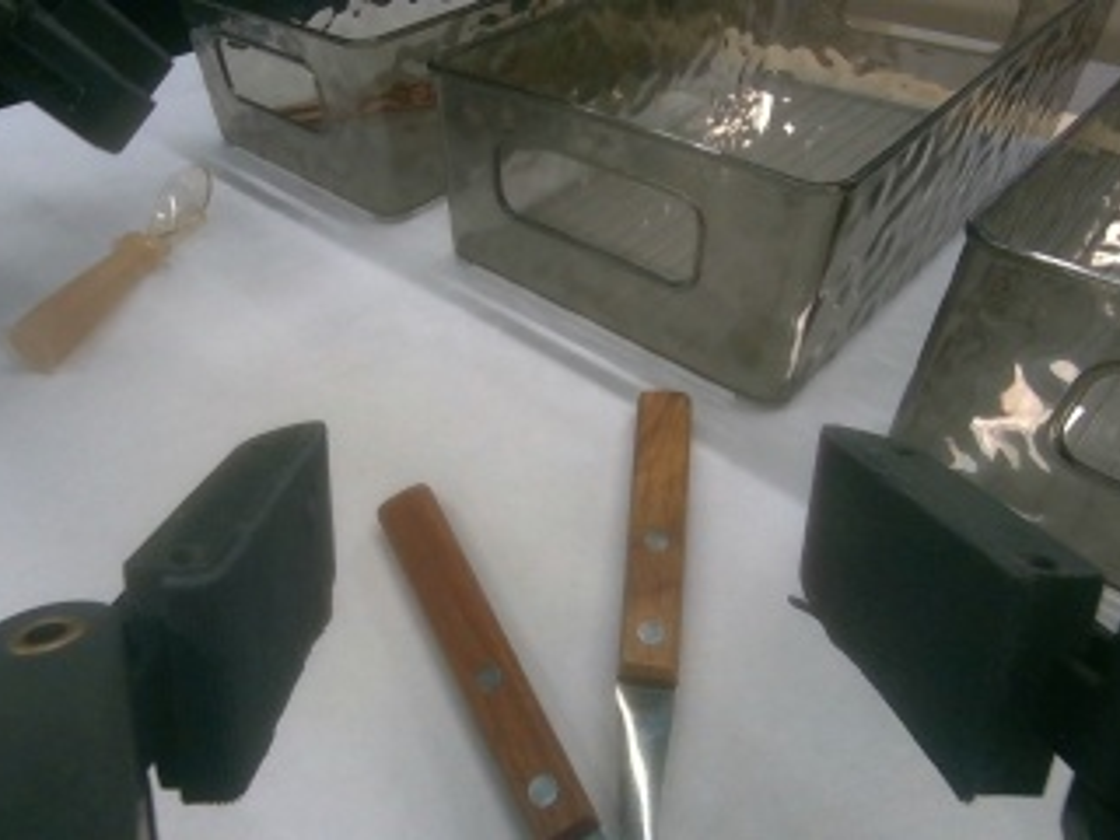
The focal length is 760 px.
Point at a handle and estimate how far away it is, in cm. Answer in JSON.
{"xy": [547, 796], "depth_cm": 14.9}
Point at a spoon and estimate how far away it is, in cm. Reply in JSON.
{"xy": [43, 337], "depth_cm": 27.8}
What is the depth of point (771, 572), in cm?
19.7
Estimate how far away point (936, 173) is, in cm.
24.1
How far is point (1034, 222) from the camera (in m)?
0.22
